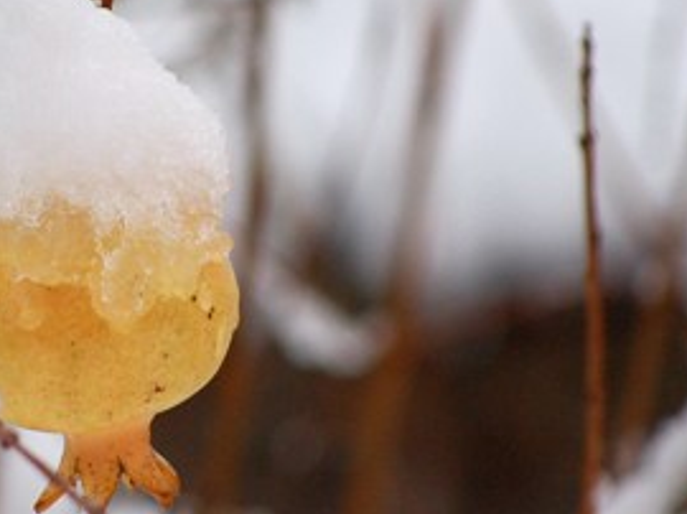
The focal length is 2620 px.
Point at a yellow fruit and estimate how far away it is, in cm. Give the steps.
Position in the image: (95, 334)
Opposite edges: (24, 222), (179, 487)
Apparent span = √((179 − 24)² + (487 − 222)²) = 307 px
Actual span ≈ 6.9 cm
Depth = focal length × actual span ÷ apparent span = 2620 × 6.9 ÷ 307 = 58.9 cm
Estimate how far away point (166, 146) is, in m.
0.604
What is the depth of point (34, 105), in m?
0.609
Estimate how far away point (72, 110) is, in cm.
60.5
